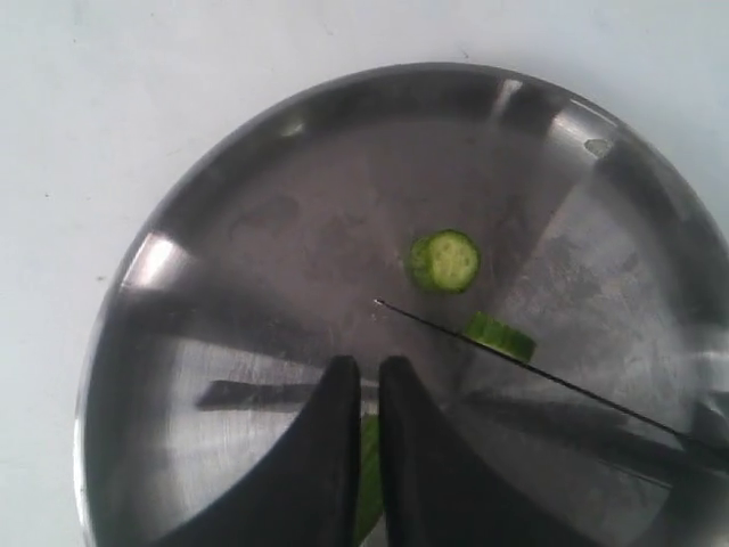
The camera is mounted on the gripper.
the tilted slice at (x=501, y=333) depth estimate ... 226 mm
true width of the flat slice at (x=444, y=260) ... 29 mm
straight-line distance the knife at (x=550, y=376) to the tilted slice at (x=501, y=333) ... 28 mm
